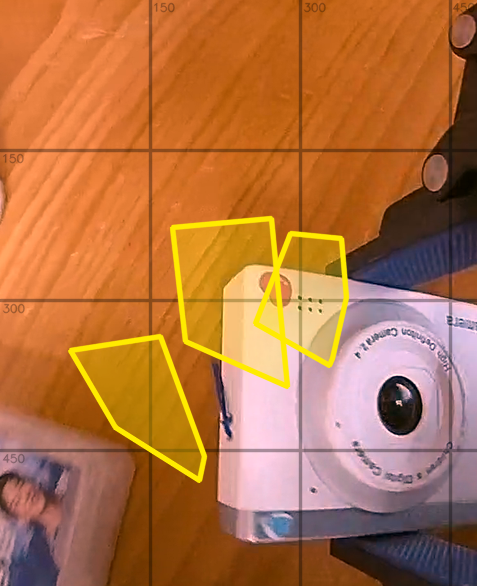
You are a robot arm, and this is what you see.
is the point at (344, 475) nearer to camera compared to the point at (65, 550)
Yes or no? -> Yes.
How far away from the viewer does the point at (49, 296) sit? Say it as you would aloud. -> Eighteen centimetres.
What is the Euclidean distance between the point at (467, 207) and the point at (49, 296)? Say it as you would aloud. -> Fifteen centimetres.
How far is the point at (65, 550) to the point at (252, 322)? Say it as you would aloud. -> Eight centimetres.
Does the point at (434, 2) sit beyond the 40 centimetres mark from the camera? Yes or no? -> No.
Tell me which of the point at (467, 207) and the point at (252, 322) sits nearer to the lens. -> The point at (467, 207).
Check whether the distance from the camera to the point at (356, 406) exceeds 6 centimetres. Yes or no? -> Yes.
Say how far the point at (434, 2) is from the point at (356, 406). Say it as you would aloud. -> Nineteen centimetres.
